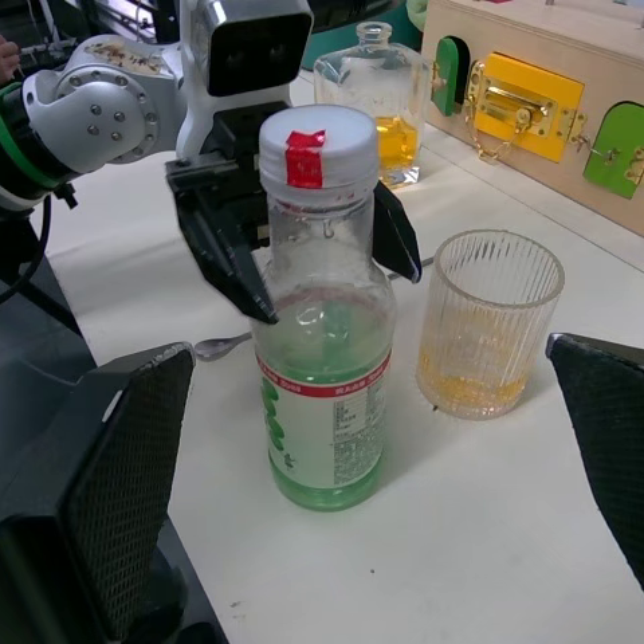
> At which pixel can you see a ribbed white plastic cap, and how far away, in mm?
318,149, 156mm
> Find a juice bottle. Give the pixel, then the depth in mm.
324,389, 214mm
